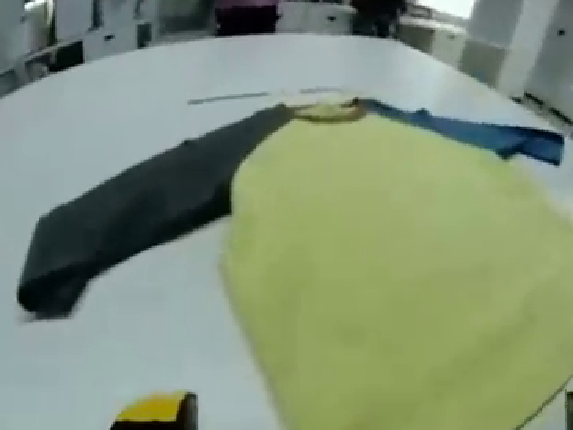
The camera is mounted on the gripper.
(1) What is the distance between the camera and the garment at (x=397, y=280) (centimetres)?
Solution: That's 21.7cm.
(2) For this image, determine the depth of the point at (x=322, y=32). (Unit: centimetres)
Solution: 225.1cm.
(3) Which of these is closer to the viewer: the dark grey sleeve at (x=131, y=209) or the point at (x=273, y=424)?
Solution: The point at (x=273, y=424).
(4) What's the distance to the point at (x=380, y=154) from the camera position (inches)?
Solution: I'd say 13.7in.
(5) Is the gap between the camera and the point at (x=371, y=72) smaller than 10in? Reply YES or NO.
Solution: NO.
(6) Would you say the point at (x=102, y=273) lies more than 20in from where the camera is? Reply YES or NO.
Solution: NO.
